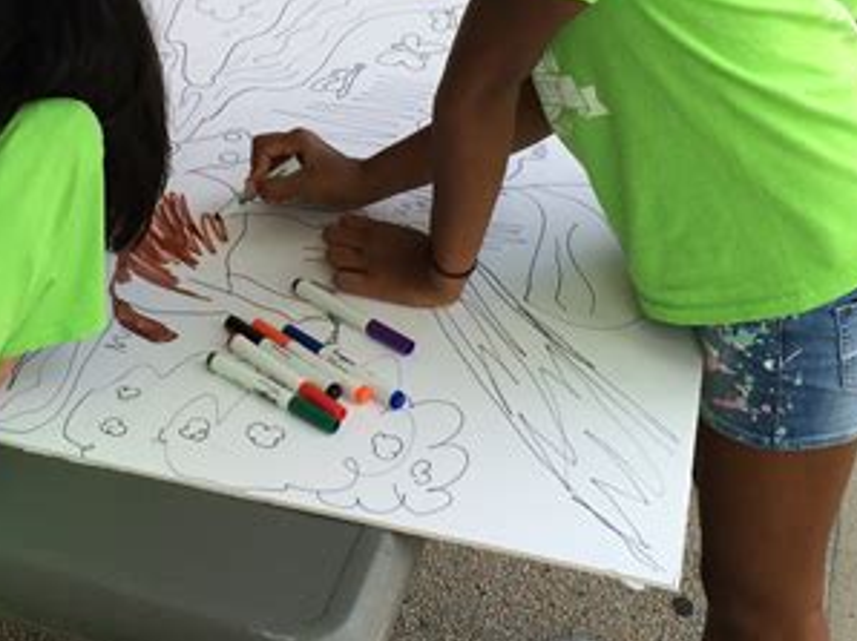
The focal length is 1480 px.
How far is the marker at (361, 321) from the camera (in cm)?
128.4
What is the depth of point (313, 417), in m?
1.18
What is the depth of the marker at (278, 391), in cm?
120.6
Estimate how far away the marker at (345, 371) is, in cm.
123.0
